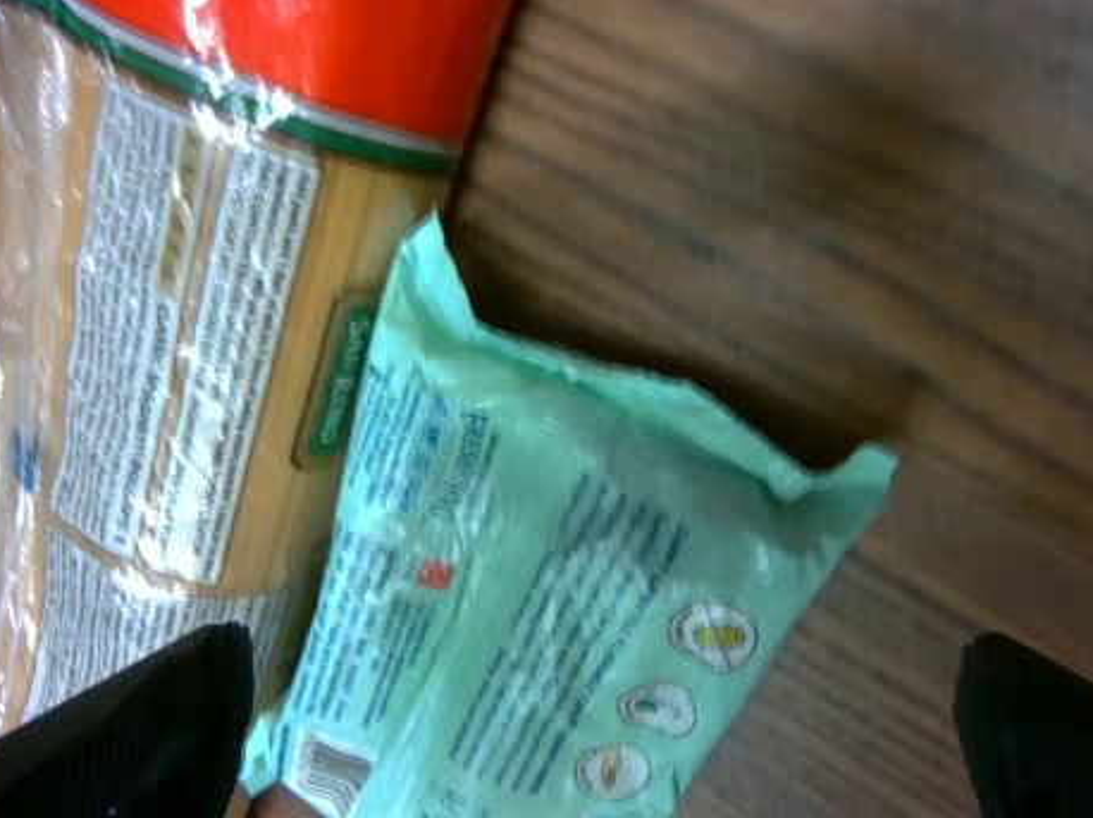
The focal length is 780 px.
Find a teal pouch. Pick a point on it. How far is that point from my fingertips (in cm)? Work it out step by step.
Where the fingertips would meet: pixel (607, 669), depth ≈ 9.5 cm
Teal pouch: pixel (585, 552), depth ≈ 11.0 cm
Ahead = object depth - fingertip depth = 11.0 - 9.5 = 1.5 cm
Right of the fingertips ≈ -0.3 cm
Down from the fingertips ≈ -1.1 cm
Distance = √(ahead² + right² + down²) = √(1.5² + (-0.3)² + (-1.1)²) = 1.9 cm
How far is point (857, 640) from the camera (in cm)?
12.7
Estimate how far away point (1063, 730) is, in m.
0.073
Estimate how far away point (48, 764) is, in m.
0.062
